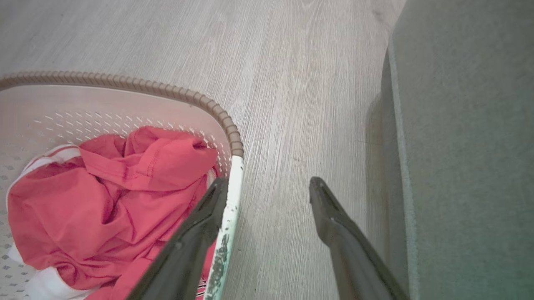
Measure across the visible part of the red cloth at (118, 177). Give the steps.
True size ≈ 19.5 cm
Endpoints: (50, 266), (156, 128)
Size in the image = √((156 − 50)² + (266 − 128)²) = 174 px
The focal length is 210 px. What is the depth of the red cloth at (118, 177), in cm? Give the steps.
Depth = focal length × true size / size in the image = 210 × 19.5 / 174 = 23.5 cm
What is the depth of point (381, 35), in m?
0.49
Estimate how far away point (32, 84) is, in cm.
21.4
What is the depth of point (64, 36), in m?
0.48
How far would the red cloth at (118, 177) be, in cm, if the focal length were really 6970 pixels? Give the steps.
Depth = focal length × true size / size in the image = 6970 × 19.5 / 174 = 781.1 cm
